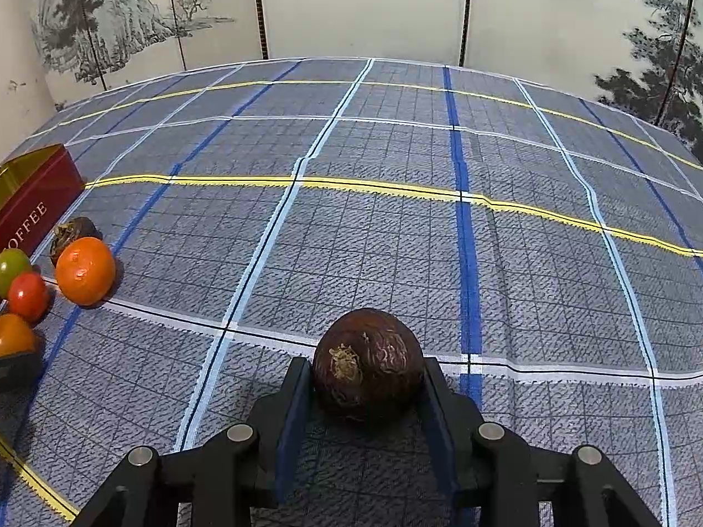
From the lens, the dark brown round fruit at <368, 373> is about 10 cm away.
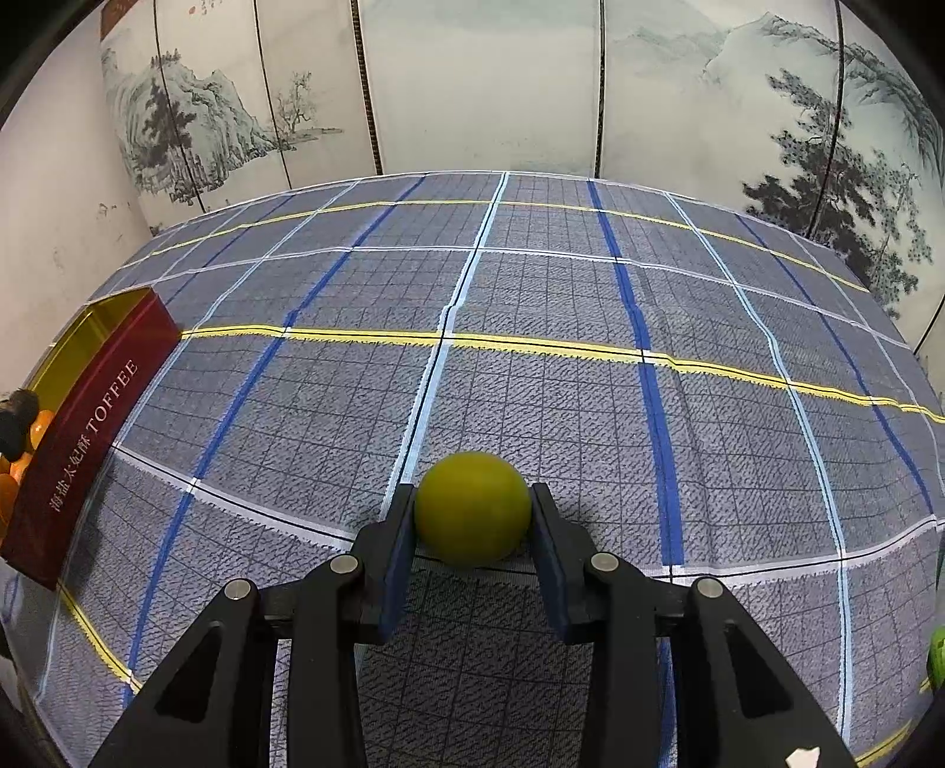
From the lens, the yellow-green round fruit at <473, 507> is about 10 cm away.
